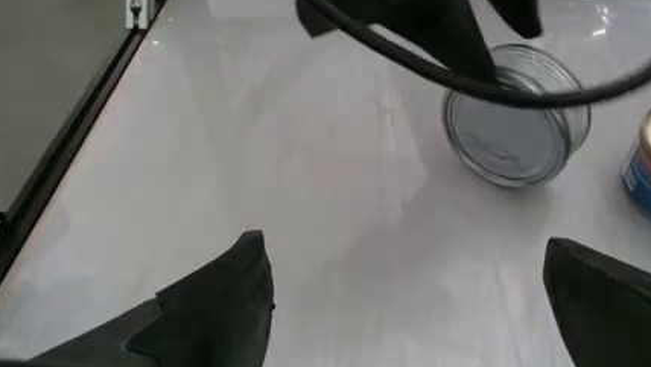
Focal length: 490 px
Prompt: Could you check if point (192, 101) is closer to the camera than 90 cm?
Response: yes

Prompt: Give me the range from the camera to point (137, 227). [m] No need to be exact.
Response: 0.31

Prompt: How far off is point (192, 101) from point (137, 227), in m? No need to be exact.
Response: 0.13

